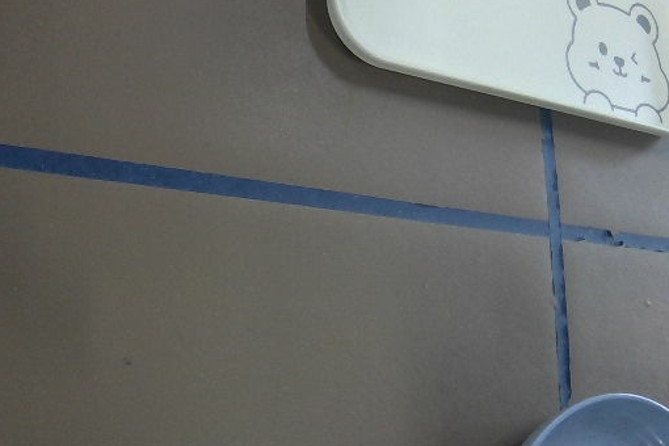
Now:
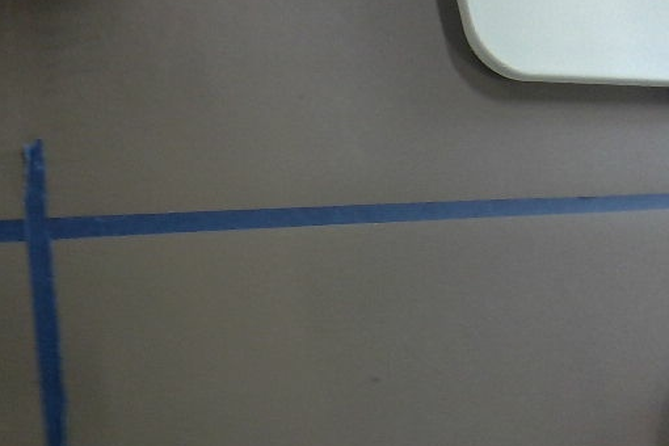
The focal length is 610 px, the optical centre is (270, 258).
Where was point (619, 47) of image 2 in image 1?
[496, 55]
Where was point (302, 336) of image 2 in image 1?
[51, 301]
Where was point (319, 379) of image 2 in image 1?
[62, 353]
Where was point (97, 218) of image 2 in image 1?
out of view
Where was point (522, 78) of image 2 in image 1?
[379, 64]
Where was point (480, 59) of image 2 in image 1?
[337, 33]
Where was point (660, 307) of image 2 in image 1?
[480, 334]
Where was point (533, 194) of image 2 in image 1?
[366, 191]
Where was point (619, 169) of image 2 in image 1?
[468, 183]
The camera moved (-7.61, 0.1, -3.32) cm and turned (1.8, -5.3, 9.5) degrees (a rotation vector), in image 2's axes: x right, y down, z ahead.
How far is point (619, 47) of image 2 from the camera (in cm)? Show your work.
Same point in image 1: (496, 55)
Lens distortion: small
With the camera's turn undone = (496, 55) rotated by (-1.8, 5.3, -9.5) degrees = (523, 29)
Parallax in x = 523 - 619 = -96 px
Pixels from centre = 523 - 270 = 253 px
Depth = (focal length * move right - pixels from centre * move ahead) / parallax = (610 * (-7.61) - 253 * (-3.32)) / (-96) = (-4642.1 - (-839.96)) / (-96) = -3802.14 / (-96) = 39.6 cm
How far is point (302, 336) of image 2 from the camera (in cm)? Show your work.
Same point in image 1: (51, 301)
Lens distortion: small
With the camera's turn undone = (51, 301) rotated by (-1.8, 5.3, -9.5) degrees = (123, 349)
Parallax in x = 123 - 302 = -179 px
Pixels from centre = 123 - 270 = -147 px
Depth = (focal length * move right - pixels from centre * move ahead) / parallax = (610 * (-7.61) - (-147) * (-3.32)) / (-179) = (-4642.1 - 488.04) / (-179) = -5130.14 / (-179) = 28.7 cm
